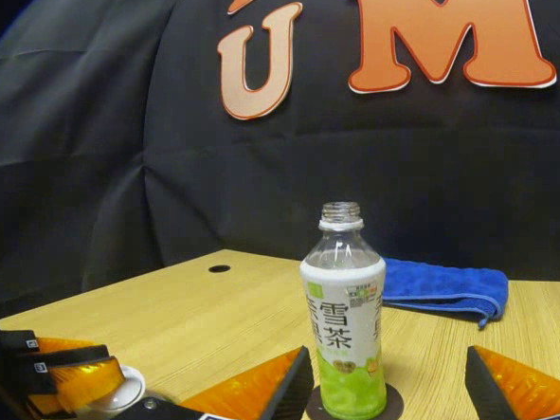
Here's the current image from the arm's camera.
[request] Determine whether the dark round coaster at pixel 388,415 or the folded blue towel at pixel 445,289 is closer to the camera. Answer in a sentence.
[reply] Of the two, the dark round coaster at pixel 388,415 and the folded blue towel at pixel 445,289, the one nearest the camera is the dark round coaster.
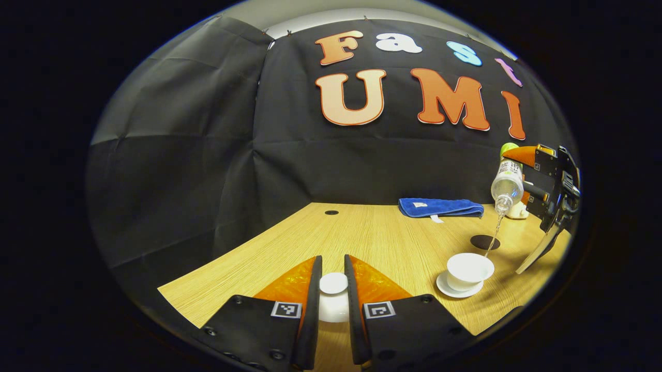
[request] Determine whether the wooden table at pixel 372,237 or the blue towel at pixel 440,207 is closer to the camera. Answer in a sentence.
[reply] Of the two, the wooden table at pixel 372,237 and the blue towel at pixel 440,207, the one nearest the camera is the wooden table.
